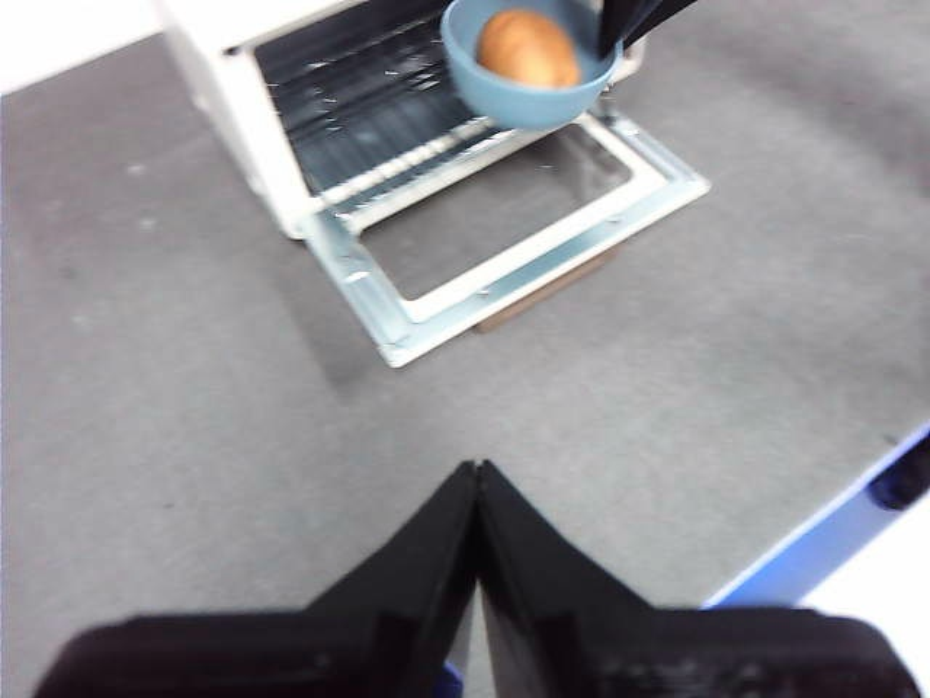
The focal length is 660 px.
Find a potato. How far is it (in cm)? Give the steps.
Pixel: (525, 48)
Opposite edges: (480, 36), (577, 61)
Span in pixels = sqrt((577 - 480)^2 + (61 - 36)^2) = 100 px
True span: about 6.9 cm
Distance = focal length * true span / span in pixels = 660 * 6.9 / 100 = 45.5 cm
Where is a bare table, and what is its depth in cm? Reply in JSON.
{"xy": [175, 378], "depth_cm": 51.0}
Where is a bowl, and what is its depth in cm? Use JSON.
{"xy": [522, 98], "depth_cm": 42.4}
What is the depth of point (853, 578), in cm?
41.7
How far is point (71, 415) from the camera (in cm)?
49.8
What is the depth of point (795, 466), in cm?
44.9
